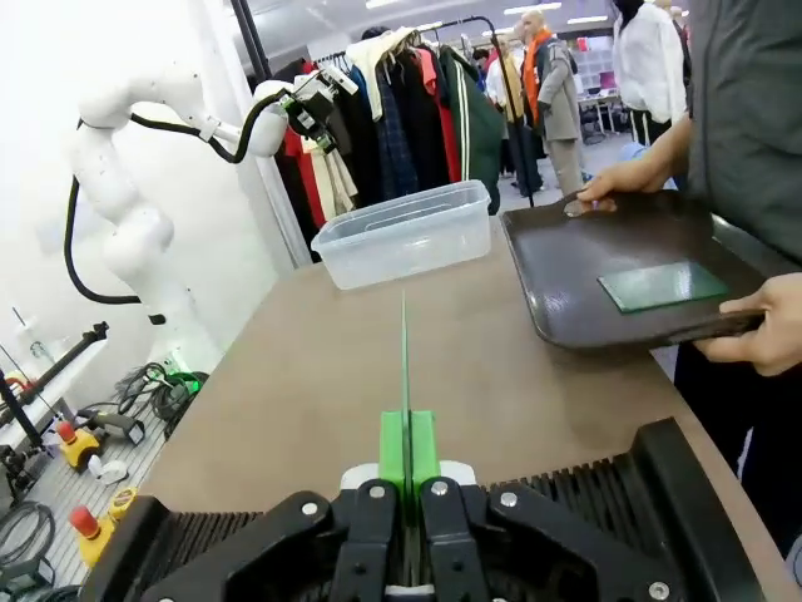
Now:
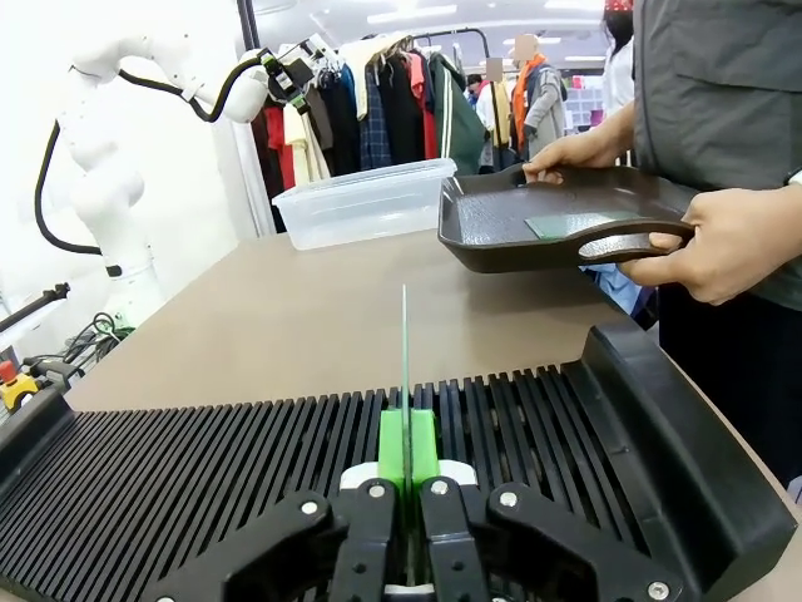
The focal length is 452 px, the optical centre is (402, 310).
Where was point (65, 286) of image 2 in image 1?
[104, 325]
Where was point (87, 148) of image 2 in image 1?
[112, 203]
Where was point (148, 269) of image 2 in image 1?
[191, 312]
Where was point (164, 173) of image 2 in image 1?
[185, 195]
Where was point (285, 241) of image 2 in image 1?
[324, 275]
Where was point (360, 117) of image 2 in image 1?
[376, 118]
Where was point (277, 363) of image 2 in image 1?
[355, 446]
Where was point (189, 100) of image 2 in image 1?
[209, 140]
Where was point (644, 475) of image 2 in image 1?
[677, 566]
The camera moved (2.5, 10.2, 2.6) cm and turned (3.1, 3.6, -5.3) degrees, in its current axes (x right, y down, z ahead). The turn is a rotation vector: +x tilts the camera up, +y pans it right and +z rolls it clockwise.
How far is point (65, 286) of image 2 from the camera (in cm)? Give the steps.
In image 1: (104, 325)
Lens distortion: too large to triangulate
Estimated depth ≈ 116.0 cm
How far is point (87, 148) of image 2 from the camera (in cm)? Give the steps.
In image 1: (112, 203)
Lens distortion: too large to triangulate
Estimated depth ≈ 74.7 cm
